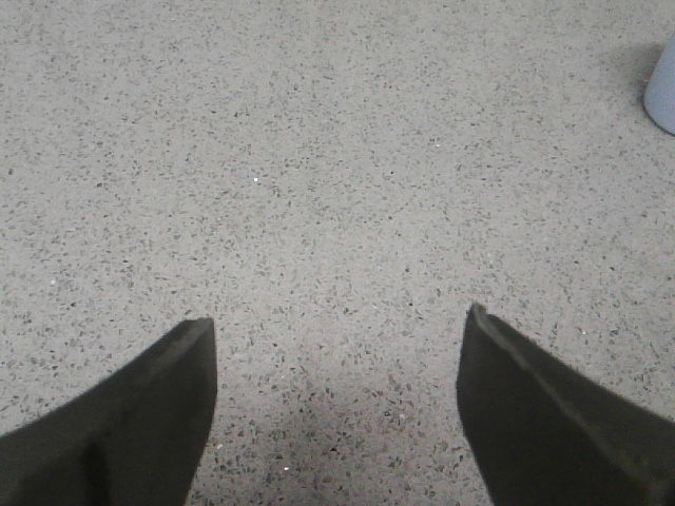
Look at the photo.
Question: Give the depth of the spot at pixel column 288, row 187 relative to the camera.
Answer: 296 mm

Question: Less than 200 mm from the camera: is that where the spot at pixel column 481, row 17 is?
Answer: nope

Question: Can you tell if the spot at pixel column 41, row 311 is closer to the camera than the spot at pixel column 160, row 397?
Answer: nope

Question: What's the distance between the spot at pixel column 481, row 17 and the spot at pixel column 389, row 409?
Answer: 298 mm

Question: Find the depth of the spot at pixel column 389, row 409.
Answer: 237 mm

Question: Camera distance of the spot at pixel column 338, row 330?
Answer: 254 mm

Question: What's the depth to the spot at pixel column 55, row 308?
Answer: 248 mm

